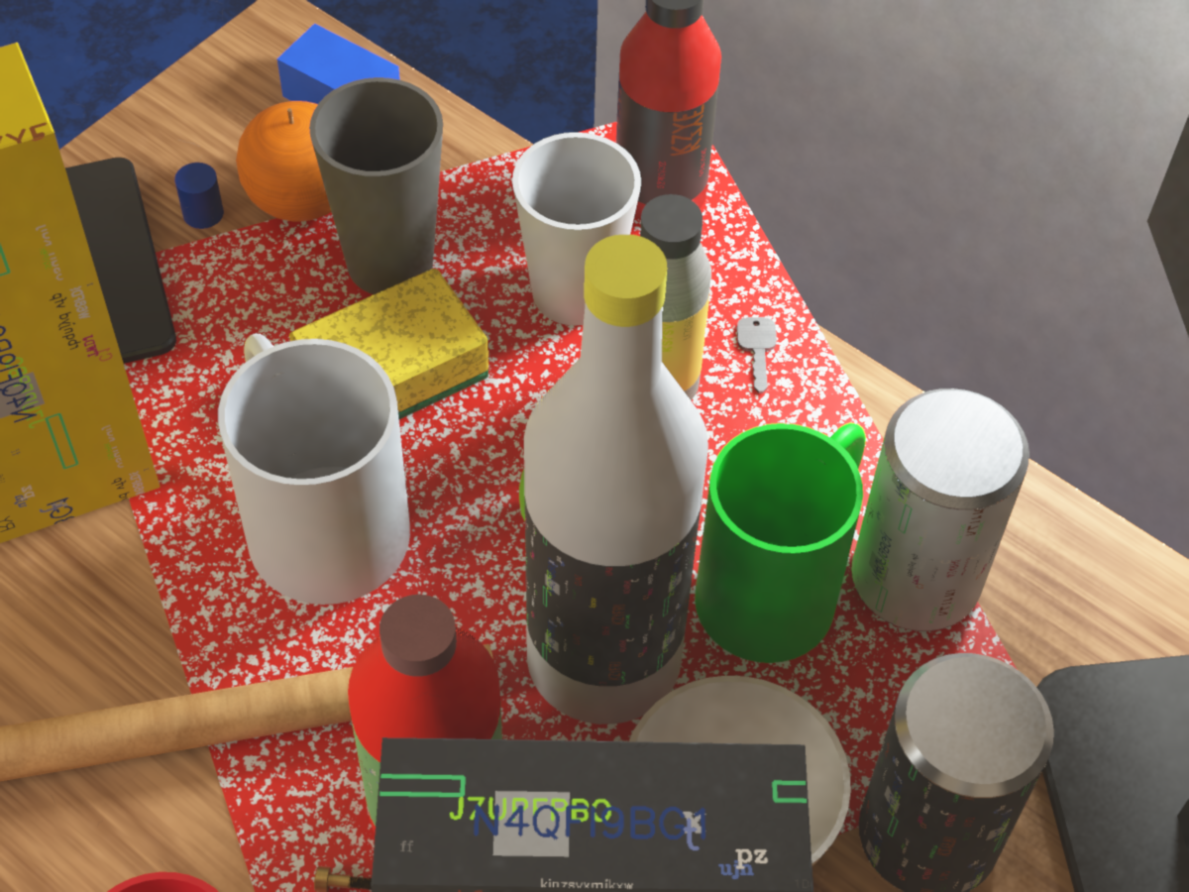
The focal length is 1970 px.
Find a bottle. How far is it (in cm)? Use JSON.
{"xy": [612, 501], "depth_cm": 78.5}
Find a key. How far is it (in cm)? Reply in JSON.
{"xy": [757, 345], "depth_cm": 106.9}
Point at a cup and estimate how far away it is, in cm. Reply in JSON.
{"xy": [574, 196], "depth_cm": 106.3}
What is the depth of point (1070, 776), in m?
0.924
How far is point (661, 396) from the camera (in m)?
0.769
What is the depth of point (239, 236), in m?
1.108
